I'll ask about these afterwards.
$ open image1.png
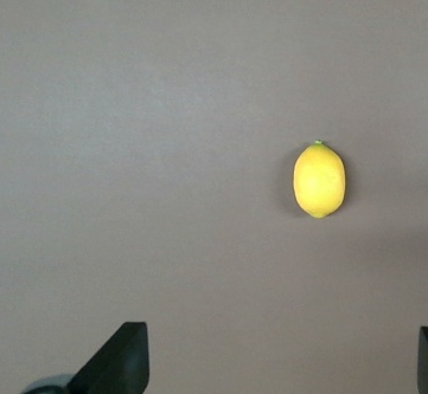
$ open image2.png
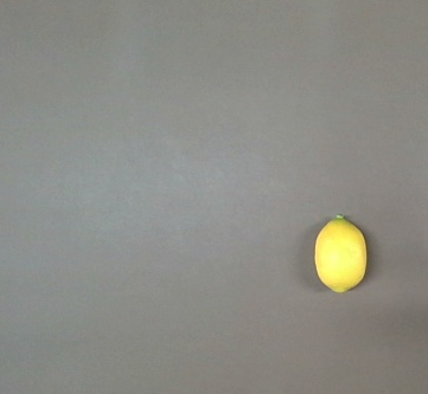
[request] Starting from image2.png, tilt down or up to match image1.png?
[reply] down
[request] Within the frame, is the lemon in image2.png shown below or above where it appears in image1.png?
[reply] below
